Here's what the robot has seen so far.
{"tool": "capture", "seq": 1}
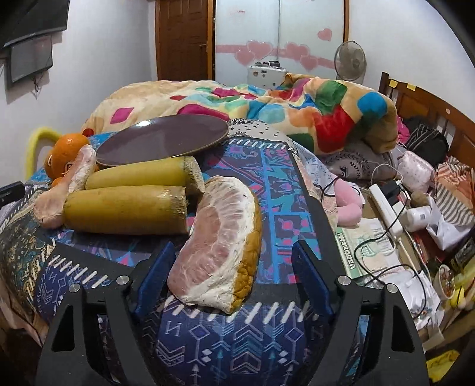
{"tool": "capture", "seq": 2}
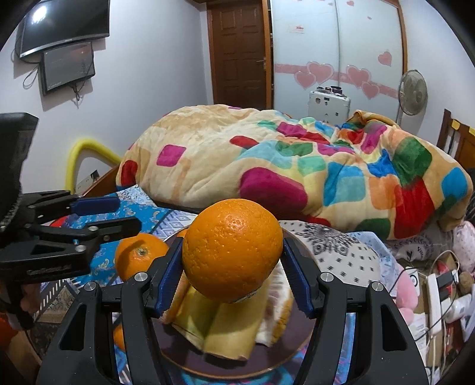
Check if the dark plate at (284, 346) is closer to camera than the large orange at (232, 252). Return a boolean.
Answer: False
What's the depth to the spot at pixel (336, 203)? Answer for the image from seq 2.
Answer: 38.1 cm
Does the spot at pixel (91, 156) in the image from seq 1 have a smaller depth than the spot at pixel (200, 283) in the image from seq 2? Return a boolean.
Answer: False
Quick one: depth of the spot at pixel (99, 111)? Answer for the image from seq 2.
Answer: 97.0 cm
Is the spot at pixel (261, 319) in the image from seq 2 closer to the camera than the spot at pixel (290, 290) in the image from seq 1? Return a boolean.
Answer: False
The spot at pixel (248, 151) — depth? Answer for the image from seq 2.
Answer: 45.6 cm
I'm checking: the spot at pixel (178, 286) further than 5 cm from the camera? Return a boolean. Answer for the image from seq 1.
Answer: True
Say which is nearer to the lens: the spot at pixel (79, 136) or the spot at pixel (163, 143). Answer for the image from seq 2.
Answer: The spot at pixel (163, 143)
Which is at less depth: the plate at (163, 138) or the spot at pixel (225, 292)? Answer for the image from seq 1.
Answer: The spot at pixel (225, 292)
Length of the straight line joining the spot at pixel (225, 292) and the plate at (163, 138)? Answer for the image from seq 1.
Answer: 24.1 cm
